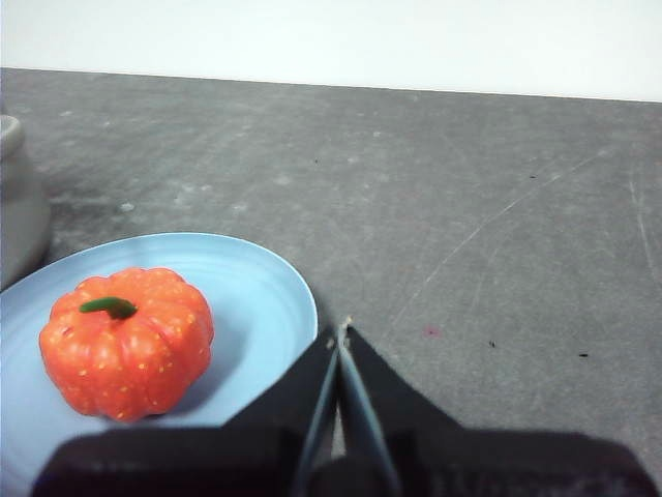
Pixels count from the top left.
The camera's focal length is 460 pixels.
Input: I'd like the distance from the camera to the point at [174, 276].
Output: Approximately 0.255 metres.
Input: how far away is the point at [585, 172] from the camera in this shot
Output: Depth: 0.479 metres.
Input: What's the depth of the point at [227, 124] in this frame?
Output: The depth is 0.600 metres.
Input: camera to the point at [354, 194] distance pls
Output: Around 0.446 metres.
